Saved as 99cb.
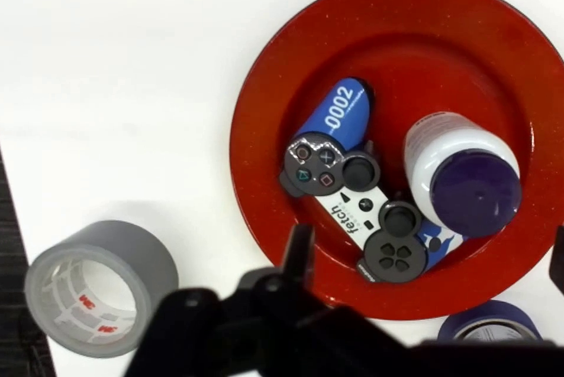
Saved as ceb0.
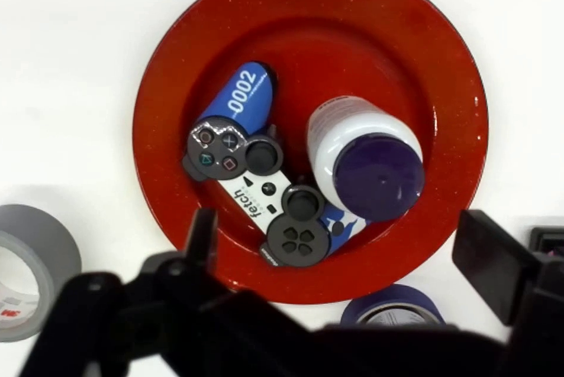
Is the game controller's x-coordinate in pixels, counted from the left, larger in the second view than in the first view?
No
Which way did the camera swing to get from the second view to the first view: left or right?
Left
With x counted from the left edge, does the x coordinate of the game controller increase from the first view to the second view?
No
